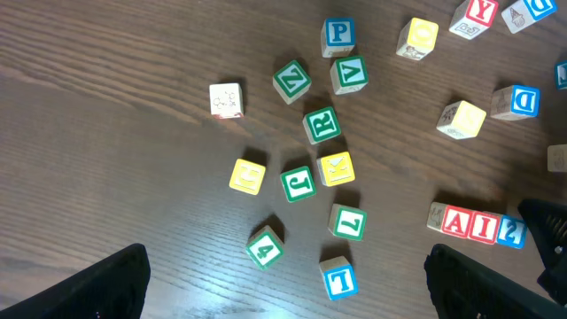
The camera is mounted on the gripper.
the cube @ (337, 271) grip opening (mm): 30
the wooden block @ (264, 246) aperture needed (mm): 34
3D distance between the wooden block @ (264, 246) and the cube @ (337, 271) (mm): 78
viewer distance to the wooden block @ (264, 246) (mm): 287
